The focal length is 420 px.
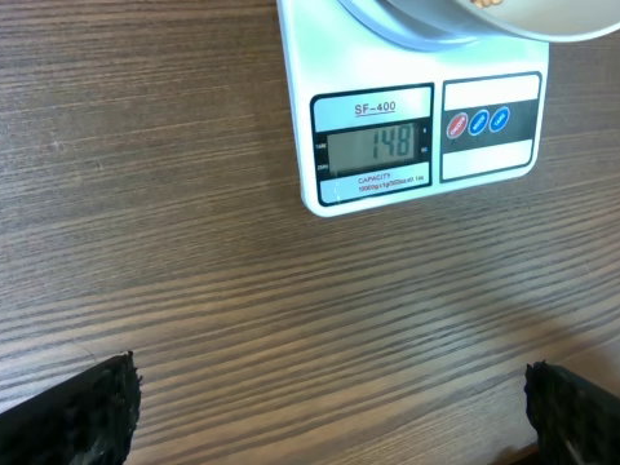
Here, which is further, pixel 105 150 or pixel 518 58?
pixel 518 58

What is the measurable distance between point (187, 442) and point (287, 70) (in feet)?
0.682

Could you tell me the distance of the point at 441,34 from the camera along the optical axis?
188mm

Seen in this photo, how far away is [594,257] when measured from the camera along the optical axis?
308mm

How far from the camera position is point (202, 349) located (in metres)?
0.231

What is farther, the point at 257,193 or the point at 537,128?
the point at 537,128

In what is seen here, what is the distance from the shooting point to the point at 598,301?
1.054 ft

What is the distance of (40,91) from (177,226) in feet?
0.258

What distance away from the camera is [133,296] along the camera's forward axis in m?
0.214

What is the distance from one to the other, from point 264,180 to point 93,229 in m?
0.082

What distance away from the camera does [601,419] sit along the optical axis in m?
0.070

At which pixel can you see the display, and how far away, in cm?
(373, 142), 21.1 cm

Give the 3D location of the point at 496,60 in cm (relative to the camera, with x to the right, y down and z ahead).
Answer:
(10.0, -9.2, 21.6)

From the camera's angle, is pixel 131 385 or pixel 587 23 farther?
pixel 587 23

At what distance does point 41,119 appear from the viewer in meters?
0.185

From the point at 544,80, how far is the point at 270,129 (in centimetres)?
15.9

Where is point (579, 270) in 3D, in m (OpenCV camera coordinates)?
(0.208, 0.029, 0.306)

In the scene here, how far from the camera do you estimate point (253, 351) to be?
0.240m
